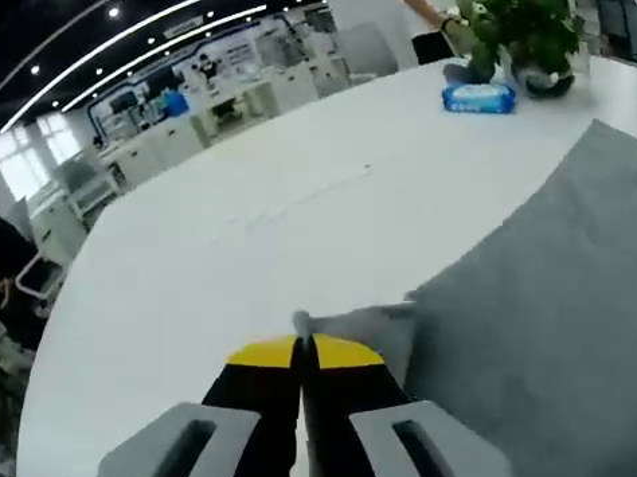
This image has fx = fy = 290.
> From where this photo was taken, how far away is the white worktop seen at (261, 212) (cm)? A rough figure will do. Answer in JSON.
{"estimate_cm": 43}
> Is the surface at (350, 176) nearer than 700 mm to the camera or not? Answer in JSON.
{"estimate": true}
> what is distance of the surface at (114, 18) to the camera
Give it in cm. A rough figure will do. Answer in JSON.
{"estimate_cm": 240}
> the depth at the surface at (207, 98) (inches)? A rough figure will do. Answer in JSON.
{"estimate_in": 103}
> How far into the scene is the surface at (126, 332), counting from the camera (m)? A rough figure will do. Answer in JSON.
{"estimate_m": 0.30}
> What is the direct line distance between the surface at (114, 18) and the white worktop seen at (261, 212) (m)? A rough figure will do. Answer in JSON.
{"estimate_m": 4.71}
